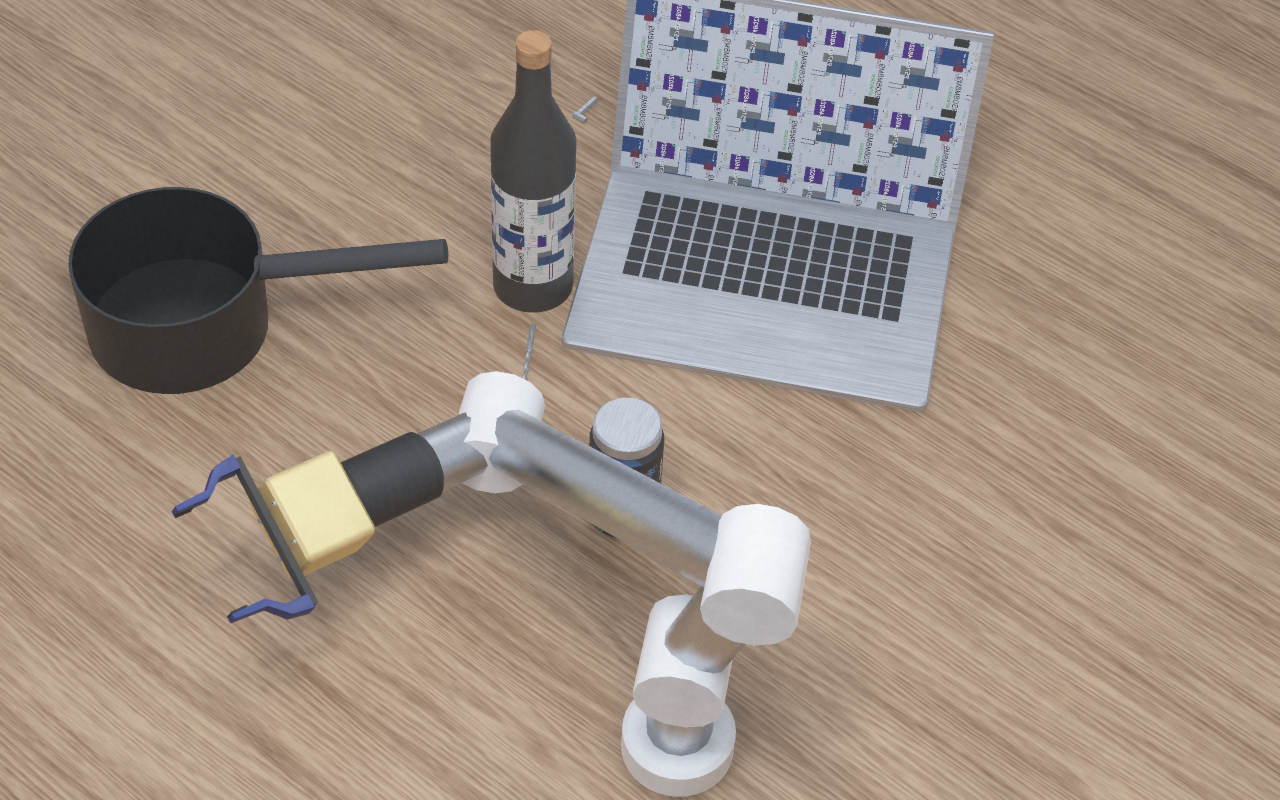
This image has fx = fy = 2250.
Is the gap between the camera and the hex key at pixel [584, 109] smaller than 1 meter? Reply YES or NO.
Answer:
NO.
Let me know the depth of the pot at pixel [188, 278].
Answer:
2.11 meters.
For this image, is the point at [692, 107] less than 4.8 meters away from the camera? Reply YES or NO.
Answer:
YES.
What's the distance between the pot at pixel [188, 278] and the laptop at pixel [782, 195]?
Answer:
The distance is about 0.57 meters.
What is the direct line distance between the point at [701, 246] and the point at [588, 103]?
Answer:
Somewhere around 0.23 meters.
